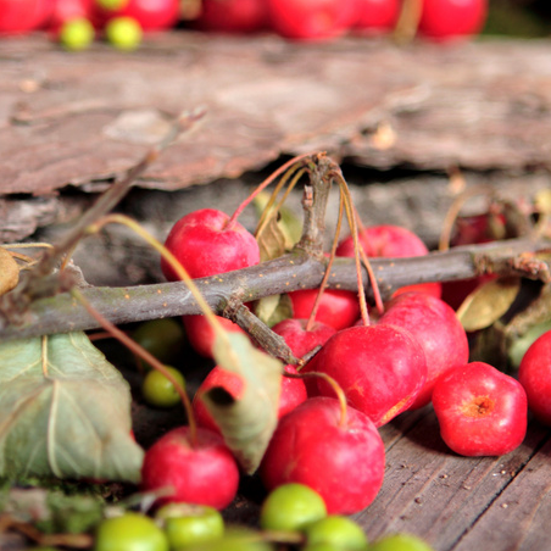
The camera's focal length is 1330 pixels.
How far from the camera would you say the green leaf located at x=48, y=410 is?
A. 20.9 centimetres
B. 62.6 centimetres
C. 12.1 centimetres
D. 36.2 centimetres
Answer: A.
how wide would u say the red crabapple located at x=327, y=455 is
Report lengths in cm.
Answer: 1.9 centimetres
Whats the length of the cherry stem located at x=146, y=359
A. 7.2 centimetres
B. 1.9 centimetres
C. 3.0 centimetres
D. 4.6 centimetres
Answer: C.
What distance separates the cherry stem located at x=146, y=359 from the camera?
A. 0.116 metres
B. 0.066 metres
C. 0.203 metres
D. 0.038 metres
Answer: C.
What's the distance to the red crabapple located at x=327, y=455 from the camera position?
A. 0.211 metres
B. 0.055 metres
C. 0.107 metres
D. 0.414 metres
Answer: A.
